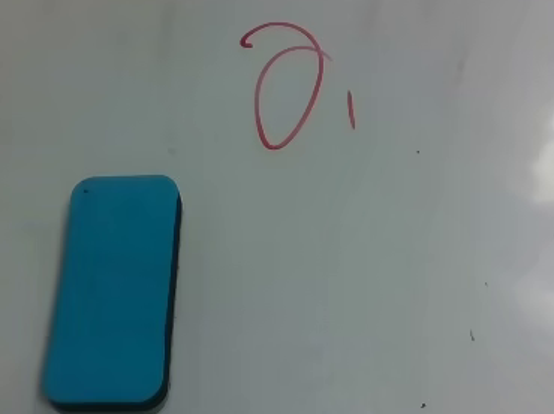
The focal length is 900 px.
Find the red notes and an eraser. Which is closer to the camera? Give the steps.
Red notes: at (288, 82), depth ≈ 46.2 cm
Eraser: at (113, 292), depth ≈ 39.4 cm
Compare the depths: 39.4 < 46.2
Answer: eraser
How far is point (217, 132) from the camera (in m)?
0.449
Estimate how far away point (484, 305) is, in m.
0.373
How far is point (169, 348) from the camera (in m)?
0.380
